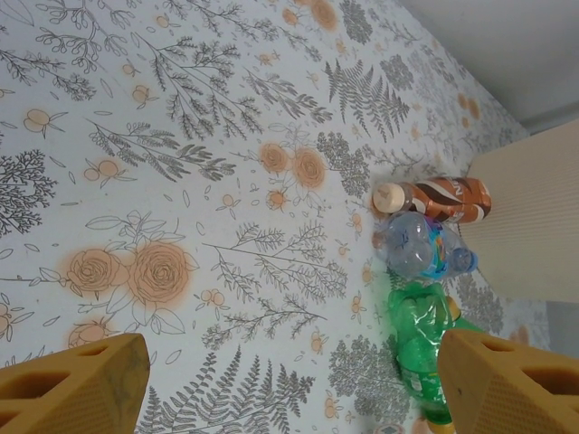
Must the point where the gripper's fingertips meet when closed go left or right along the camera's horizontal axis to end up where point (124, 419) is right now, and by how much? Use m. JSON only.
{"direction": "left", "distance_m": 0.040}

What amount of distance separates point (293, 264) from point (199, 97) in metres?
0.162

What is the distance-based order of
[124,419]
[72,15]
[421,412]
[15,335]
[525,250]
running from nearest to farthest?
[124,419] < [15,335] < [72,15] < [421,412] < [525,250]

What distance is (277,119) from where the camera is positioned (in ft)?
1.097

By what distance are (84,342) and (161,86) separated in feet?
0.608

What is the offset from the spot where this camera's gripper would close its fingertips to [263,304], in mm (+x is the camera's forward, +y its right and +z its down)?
(198, -20, 36)

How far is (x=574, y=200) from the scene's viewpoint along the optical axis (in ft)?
1.302

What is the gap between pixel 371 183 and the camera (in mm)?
405

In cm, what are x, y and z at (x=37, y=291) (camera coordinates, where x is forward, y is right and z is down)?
(20.1, -14.1, 4.2)

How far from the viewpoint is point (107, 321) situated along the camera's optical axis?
0.722 feet

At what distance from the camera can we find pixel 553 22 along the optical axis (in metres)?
0.585

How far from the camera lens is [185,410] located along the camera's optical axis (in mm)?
239

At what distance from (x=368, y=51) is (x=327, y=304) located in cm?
31.9

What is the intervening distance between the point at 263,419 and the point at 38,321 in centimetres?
17.4

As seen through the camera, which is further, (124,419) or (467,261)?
(467,261)

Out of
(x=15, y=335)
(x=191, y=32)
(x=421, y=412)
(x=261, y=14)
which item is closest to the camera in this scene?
(x=15, y=335)

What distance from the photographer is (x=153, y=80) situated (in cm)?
26.5

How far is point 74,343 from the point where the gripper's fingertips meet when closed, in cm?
17.4

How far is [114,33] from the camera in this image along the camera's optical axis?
25.3 cm

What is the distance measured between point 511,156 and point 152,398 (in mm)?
534

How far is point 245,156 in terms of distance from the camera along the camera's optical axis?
305 mm

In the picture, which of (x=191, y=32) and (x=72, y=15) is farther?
(x=191, y=32)

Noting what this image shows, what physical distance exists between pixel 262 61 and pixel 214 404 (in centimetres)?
29.5

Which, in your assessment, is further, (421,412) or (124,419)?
(421,412)

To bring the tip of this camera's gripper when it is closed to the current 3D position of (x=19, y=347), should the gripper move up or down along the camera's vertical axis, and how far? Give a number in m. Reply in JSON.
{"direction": "down", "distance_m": 0.036}

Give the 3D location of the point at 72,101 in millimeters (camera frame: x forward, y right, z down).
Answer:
(229, -138, -75)

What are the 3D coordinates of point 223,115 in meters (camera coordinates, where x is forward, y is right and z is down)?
(0.298, -0.052, -0.086)
